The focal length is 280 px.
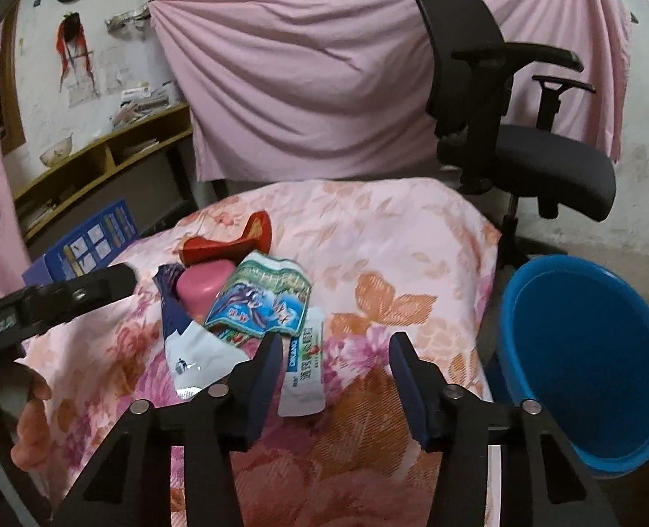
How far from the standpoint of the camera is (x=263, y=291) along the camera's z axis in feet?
0.58

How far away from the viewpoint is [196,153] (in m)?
1.12

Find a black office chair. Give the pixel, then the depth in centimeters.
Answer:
(537, 156), 37.0 centimeters

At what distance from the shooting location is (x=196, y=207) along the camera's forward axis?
4.944 feet

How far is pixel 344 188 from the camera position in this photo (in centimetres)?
29.5

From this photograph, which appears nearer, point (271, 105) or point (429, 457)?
point (429, 457)

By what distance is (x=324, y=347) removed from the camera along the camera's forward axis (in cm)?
15.7

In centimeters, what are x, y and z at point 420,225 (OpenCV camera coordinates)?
(8.2, -3.3, 22.4)

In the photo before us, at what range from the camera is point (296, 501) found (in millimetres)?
88

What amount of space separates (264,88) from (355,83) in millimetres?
355

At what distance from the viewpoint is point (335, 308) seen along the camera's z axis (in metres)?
0.18

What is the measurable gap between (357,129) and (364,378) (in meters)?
0.96

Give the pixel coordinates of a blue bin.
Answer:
(590, 358)

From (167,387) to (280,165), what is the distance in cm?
105.1

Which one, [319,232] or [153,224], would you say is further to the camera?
[153,224]

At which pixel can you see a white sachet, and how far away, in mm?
(306, 367), 141 mm

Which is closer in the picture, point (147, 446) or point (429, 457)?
point (147, 446)

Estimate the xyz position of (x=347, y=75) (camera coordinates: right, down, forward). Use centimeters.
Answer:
(7.5, -65.3, 79.3)

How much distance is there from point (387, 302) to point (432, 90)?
52.4 cm

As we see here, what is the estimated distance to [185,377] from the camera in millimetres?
120
